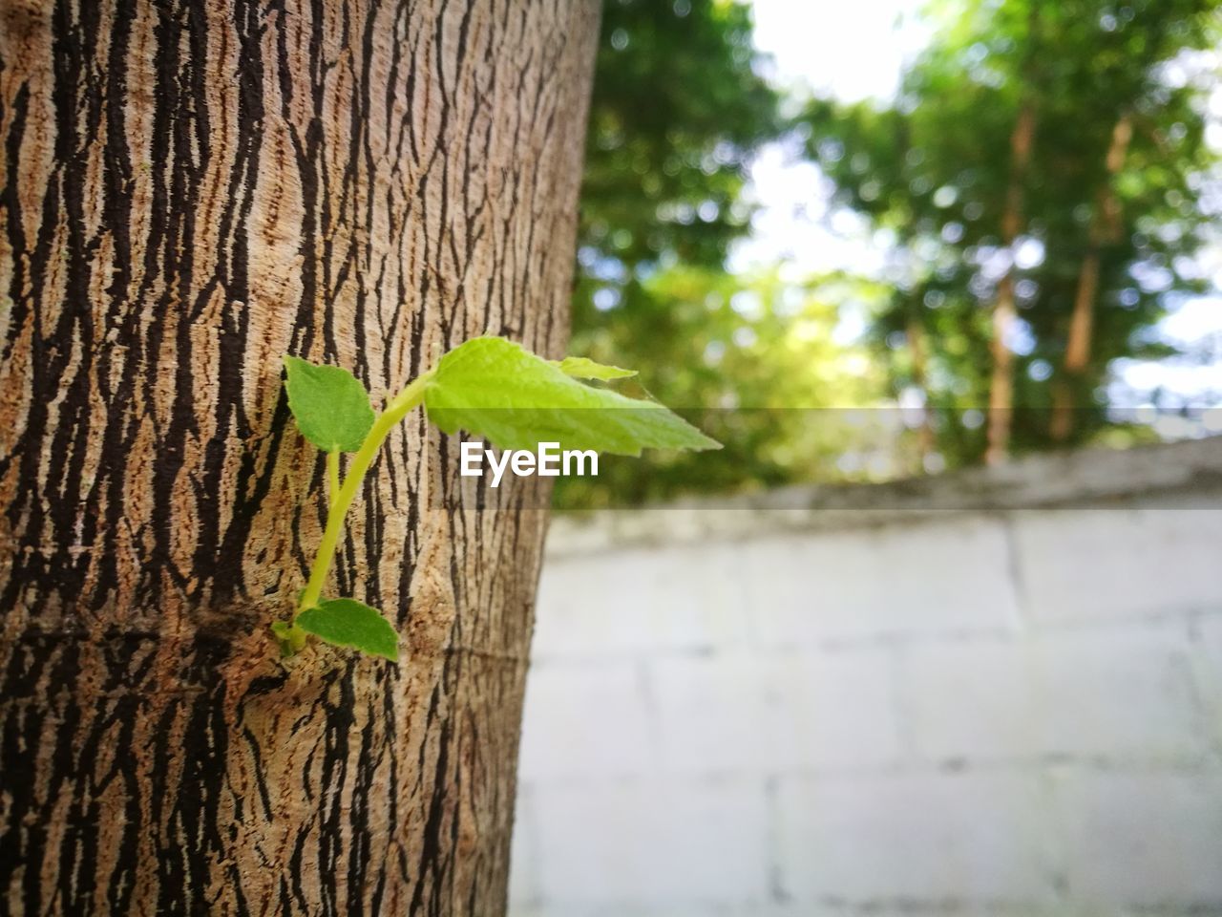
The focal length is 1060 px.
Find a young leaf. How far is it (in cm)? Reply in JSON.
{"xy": [544, 404], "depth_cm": 23.2}
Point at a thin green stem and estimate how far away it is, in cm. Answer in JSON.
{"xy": [353, 485], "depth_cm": 23.6}
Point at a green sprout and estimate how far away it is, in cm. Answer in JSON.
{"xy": [454, 404], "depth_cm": 23.5}
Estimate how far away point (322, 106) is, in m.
0.259
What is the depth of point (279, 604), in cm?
24.2
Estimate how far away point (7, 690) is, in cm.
22.9
